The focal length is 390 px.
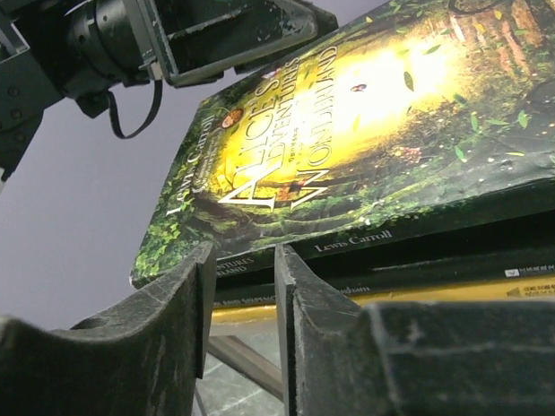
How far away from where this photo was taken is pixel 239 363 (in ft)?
1.025

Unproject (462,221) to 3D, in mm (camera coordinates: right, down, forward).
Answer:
(57, 4, 124)

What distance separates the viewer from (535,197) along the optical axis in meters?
0.113

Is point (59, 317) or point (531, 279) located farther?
point (59, 317)

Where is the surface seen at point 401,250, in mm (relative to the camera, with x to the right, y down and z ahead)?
(47, 16, 151)

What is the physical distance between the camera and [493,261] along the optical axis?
135mm

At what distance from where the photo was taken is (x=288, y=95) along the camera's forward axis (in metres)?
0.215

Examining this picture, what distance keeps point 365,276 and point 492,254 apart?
1.79 inches

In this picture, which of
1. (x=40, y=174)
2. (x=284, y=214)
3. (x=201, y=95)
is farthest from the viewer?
(x=201, y=95)

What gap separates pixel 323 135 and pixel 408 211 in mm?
61

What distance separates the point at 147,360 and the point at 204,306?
0.059 m

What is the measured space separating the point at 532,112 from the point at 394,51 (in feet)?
0.256

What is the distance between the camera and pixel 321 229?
0.144m

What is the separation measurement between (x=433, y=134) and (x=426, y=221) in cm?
3.4

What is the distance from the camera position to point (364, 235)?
0.136m

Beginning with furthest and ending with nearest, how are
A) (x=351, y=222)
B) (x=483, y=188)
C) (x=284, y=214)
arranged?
(x=284, y=214) → (x=351, y=222) → (x=483, y=188)

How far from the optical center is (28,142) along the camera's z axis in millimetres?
249

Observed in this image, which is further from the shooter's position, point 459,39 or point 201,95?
point 201,95

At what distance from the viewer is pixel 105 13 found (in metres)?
0.225

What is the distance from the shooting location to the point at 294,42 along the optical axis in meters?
0.205

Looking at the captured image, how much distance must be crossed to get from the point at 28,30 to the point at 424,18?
0.758 ft

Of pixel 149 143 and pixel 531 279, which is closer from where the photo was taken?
pixel 531 279

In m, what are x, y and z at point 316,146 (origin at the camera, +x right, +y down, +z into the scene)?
(0.017, -0.027, 0.174)
